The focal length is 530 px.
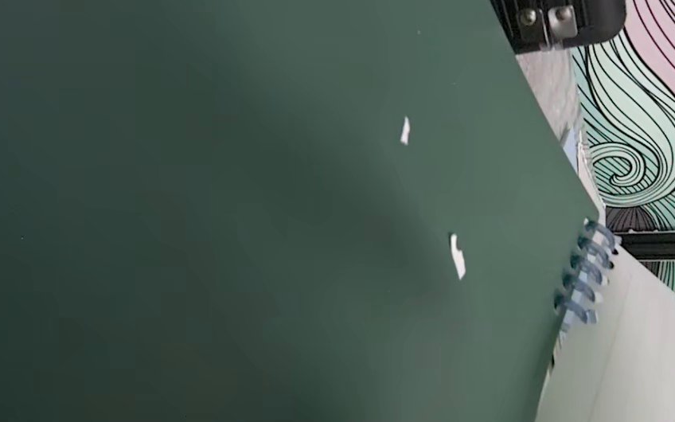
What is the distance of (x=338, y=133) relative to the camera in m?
0.12

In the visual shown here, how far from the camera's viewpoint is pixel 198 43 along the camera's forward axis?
94mm

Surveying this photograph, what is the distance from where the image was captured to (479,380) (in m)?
0.17

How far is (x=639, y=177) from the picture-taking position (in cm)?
65.2

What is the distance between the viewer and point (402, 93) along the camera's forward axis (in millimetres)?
146

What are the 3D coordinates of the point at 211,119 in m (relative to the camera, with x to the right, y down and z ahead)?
(-0.020, -0.015, 0.098)

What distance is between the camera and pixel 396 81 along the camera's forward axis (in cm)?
14.4

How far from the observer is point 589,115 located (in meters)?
0.59

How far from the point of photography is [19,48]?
0.254 feet

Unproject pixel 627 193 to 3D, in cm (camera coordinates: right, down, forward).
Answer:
(40.4, -1.9, 68.4)
